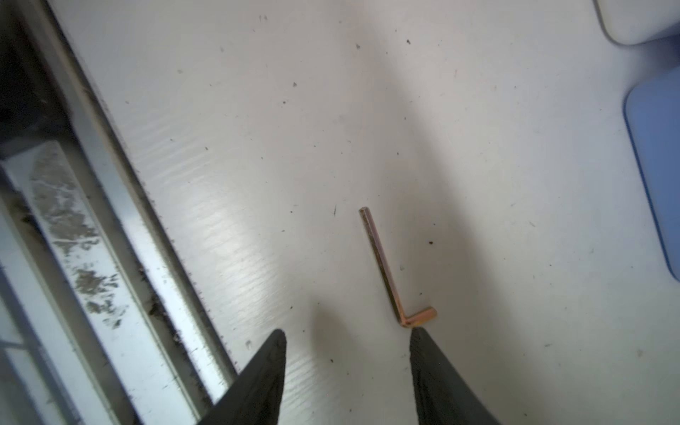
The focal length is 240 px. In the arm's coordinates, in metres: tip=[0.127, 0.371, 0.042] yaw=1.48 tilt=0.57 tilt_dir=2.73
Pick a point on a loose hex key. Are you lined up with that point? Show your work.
Loose hex key: pixel (383, 265)
Going straight down, the gripper lands at: (332, 312)
Gap right in the picture ≈ 0.028 m
Gap up in the picture ≈ 0.023 m
Picture right, in the arm's axes = (cos(yaw), sin(yaw)) = (cos(1.48), sin(1.48)) = (0.091, 0.996)
Picture up, in the arm's axes = (-sin(yaw), cos(yaw)) = (-0.996, 0.091)
Move = gap right × picture right + gap up × picture up = 0.028 × (0.091, 0.996) + 0.023 × (-0.996, 0.091) = (-0.020, 0.030) m
New position = tip + move = (0.127, 0.371) + (-0.020, 0.030) = (0.107, 0.401) m
Distance to move = √((-0.020)² + 0.030²) = 0.036 m
Lined up (within 0.02 m)? 0.036 ≥ 0.02, so no
